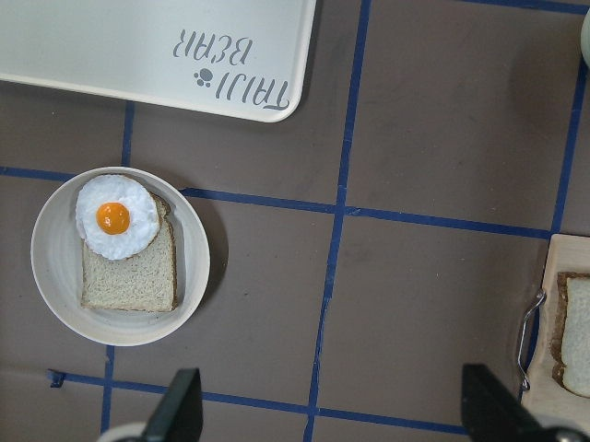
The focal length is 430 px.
Q: How far off is the bread located at (570, 344) from the plate located at (56, 243) in inches? Don't use digits.
A: twenty-three inches
Q: With the gripper opened to 20 inches, will the plate located at (56, 243) fit between the fingers?
A: yes
Q: Estimate depth: the plate located at (56, 243). Answer in inches. Don't use digits.
A: nineteen inches
Q: What's the fried egg's width in inches? Don't use digits.
A: four inches
Q: Depth of the fried egg from the viewer in inches? Don't use digits.
A: eighteen inches
